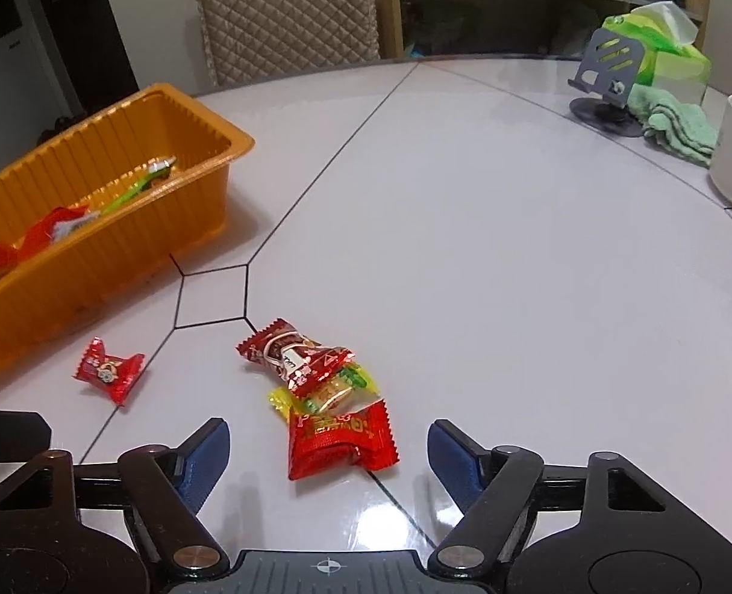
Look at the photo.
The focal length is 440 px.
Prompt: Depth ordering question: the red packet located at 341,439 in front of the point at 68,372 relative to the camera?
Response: Yes

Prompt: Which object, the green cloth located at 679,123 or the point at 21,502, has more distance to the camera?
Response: It would be the green cloth located at 679,123.

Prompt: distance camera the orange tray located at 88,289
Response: It's roughly 25.9 cm from the lens.

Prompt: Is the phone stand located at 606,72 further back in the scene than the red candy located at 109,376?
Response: Yes

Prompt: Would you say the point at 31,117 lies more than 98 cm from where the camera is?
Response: Yes

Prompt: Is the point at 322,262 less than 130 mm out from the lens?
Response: No

